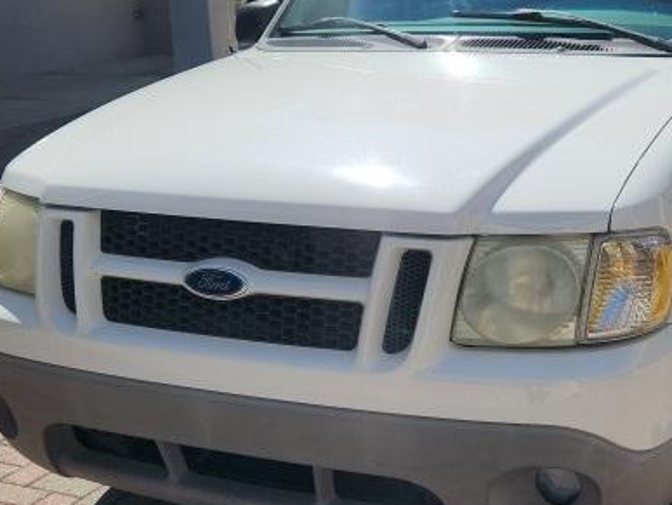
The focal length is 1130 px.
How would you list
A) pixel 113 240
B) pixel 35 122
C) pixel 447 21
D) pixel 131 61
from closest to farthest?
1. pixel 113 240
2. pixel 447 21
3. pixel 35 122
4. pixel 131 61

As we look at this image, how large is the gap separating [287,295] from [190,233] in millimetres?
323

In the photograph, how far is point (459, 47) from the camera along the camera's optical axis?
12.1 ft

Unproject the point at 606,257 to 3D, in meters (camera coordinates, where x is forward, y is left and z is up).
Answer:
(2.46, -0.59, -0.01)

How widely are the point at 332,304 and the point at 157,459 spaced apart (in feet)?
2.60

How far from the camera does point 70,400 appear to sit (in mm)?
2900

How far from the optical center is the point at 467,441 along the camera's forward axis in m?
2.46

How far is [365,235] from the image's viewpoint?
8.32 feet

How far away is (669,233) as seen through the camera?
8.25 feet

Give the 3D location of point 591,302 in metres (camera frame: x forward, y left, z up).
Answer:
(2.46, -0.56, -0.11)

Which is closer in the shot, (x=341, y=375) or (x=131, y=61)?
(x=341, y=375)

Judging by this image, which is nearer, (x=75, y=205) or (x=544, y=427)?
(x=544, y=427)

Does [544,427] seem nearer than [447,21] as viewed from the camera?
Yes

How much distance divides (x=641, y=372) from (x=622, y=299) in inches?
6.4

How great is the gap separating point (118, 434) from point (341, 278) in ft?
2.60

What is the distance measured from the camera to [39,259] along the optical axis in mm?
2937

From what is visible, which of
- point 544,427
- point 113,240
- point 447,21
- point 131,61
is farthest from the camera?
point 131,61

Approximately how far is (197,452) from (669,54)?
6.01ft

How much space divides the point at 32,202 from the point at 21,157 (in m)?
0.27

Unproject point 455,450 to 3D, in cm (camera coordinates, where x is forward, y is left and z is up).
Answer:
(247, -26, -43)

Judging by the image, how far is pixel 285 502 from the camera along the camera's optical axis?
108 inches

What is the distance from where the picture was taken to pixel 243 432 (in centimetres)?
267

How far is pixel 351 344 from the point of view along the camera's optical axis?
2.57 m
